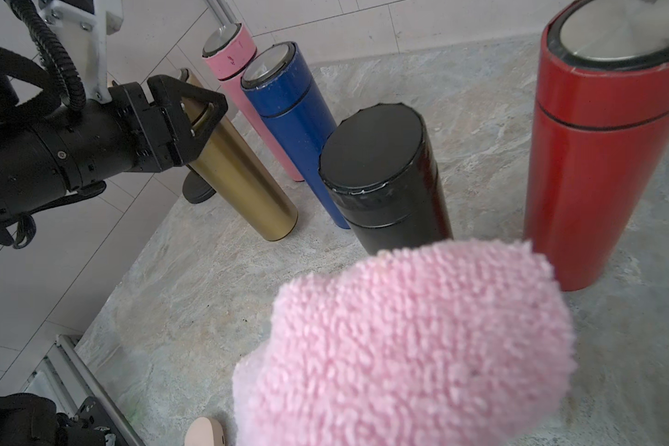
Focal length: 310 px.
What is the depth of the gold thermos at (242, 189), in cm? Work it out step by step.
Actual span ≈ 6.1 cm
Edges: (229, 203), (264, 166)
Span in pixels = √((264 − 229)² + (203 − 166)²) = 51 px
Depth = focal length × actual span / span in pixels = 310 × 6.1 / 51 = 37.1 cm
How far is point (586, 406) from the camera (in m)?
0.25
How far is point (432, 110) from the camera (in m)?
0.49
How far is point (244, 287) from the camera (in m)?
0.48
